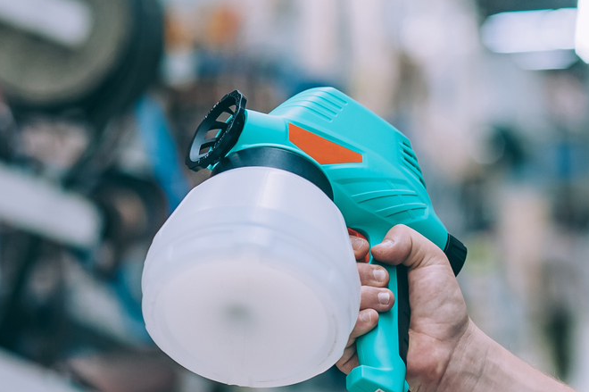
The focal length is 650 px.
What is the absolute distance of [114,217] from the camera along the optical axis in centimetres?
173

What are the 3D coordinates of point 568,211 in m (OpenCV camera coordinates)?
(2.01, 0.11, 4.64)

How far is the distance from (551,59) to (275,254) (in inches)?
450

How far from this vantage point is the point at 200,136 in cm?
59

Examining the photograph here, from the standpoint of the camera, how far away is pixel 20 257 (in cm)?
161

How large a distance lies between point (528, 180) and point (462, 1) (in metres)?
2.42

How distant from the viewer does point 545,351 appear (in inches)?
189

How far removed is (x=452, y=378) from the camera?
27.6 inches

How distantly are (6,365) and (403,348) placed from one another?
3.43ft

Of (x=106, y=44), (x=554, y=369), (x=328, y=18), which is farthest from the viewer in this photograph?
(x=554, y=369)

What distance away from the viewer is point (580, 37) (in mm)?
8413

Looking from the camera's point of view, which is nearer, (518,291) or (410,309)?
(410,309)

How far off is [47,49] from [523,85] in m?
10.4

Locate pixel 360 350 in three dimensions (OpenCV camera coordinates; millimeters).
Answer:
(66, 156, 647)

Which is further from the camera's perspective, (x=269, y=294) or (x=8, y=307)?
(x=8, y=307)

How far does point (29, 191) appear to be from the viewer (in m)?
1.41

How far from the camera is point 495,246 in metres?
4.84

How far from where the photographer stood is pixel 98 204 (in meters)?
1.75

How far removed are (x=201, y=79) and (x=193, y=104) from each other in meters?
0.08

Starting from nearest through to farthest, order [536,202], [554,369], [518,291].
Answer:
[554,369], [518,291], [536,202]

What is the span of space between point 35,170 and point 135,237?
0.31m

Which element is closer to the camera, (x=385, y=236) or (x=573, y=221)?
(x=385, y=236)

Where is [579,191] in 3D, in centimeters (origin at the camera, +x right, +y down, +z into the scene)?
(258, -4, 572)
